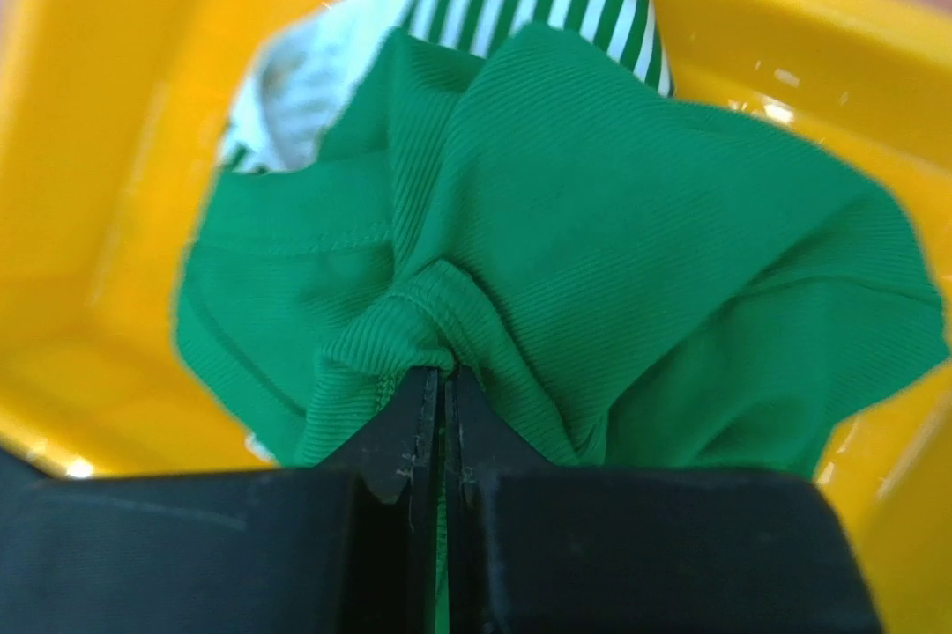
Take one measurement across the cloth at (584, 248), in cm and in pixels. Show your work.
Real size ≈ 19.8 cm
Opposite edges: (197, 240), (920, 256)
Size in the image = √((920 - 197)² + (256 - 240)²) = 723 px
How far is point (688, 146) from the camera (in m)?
0.14
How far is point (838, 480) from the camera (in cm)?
21.7
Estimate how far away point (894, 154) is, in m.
0.20
